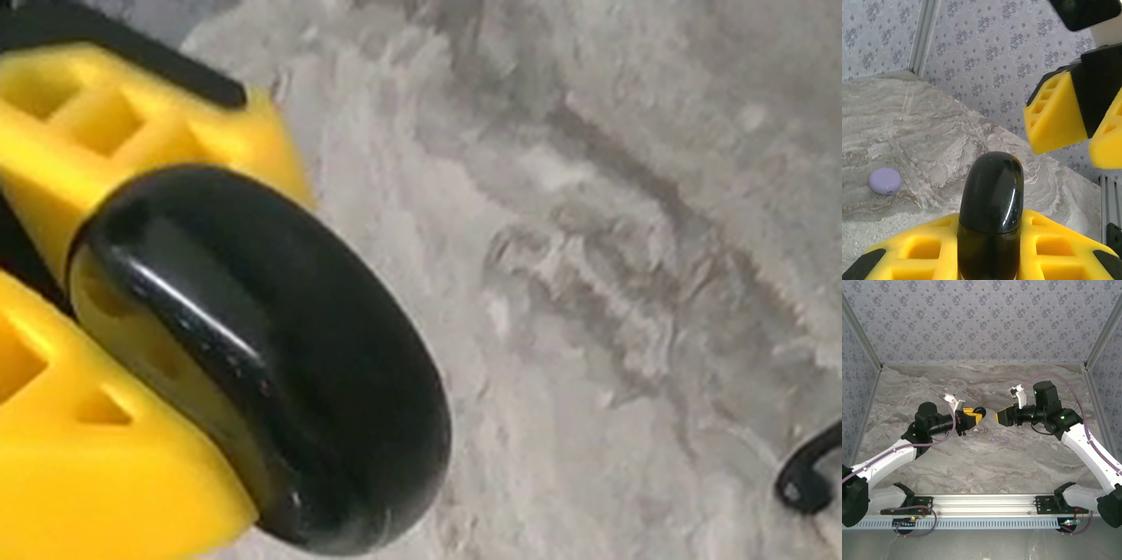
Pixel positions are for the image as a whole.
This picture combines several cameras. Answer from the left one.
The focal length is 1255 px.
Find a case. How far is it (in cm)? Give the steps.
Location: (270, 369)
Opposite edges: (125, 187), (418, 512)
Size in pixels = sqrt((418 - 125)^2 + (512 - 187)^2) = 438 px
Actual size: about 4.6 cm
Depth = focal length * actual size / size in pixels = 1255 * 4.6 / 438 = 13.2 cm
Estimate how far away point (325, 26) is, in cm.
62.8
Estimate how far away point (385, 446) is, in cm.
12.7
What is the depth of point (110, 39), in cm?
17.0
